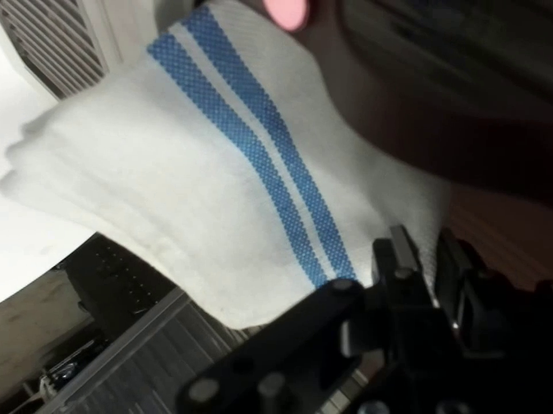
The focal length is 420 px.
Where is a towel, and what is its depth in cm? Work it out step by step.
Position in the image: (214, 167)
Edge pixels: (179, 286), (314, 58)
Size in pixels = √((314 - 179)² + (286 - 58)²) = 265 px
True size ≈ 11.5 cm
Depth = focal length · true size / size in pixels = 420 · 11.5 / 265 = 18.2 cm
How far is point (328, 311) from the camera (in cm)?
10.8
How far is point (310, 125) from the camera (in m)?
0.172
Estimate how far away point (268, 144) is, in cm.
17.5
